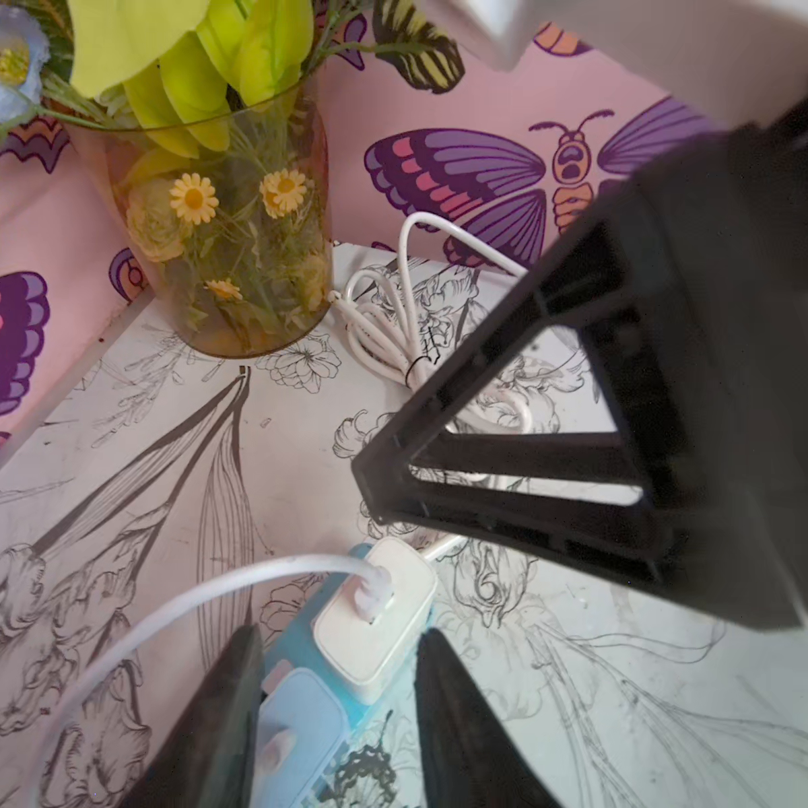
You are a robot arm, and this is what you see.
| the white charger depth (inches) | 6 |
